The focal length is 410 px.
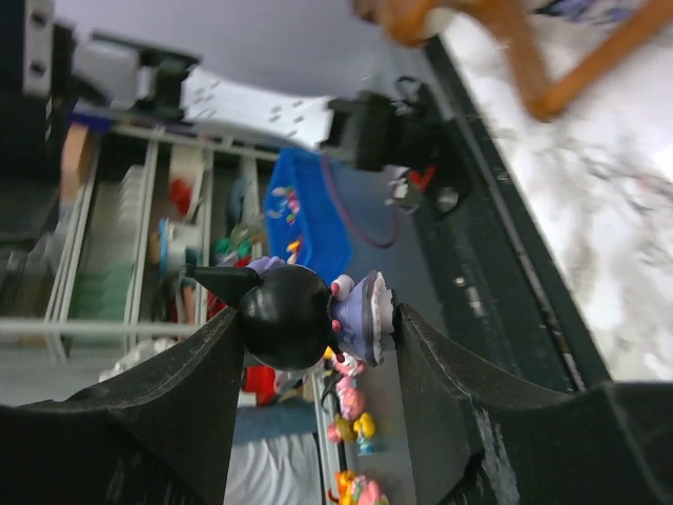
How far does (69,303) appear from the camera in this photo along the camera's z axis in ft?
6.455

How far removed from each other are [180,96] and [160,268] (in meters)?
1.958

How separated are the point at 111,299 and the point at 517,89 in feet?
7.306

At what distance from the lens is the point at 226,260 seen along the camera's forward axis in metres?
2.493

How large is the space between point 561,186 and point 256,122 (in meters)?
0.336

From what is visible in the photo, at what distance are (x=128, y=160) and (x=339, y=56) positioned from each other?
2276 millimetres

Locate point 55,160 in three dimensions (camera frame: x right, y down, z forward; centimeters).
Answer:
(-13.6, -4.5, 19.5)

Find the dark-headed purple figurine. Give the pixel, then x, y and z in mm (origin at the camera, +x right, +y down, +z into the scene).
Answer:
(304, 316), at (-11, 19, 127)

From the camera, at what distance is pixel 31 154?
7.36 inches

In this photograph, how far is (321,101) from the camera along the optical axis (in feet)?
1.536

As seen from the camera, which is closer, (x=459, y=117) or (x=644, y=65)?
(x=644, y=65)

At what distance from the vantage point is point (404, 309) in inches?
5.01

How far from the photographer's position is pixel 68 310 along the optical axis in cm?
197.0

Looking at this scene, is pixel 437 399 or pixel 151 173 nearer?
pixel 437 399

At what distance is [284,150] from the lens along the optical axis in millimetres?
945

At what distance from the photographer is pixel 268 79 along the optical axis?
0.745 metres

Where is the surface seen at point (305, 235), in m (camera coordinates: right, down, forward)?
(-0.062, -0.036, 0.754)
